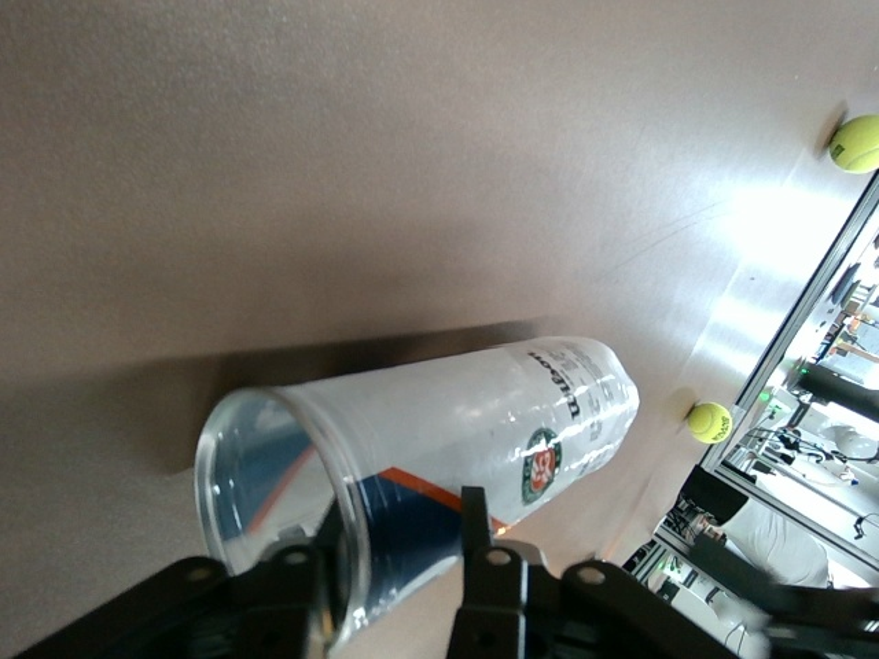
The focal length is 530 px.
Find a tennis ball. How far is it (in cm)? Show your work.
Location: (853, 147)
Edge pixels: (853, 120), (853, 172)
Size in the image = 172 - 120 = 52 px
Real size ~ 6.3 cm
Depth = focal length * real size / size in the image = 530 * 6.3 / 52 = 64.2 cm
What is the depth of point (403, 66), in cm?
15.9
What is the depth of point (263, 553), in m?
0.16
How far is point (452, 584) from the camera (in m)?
0.43
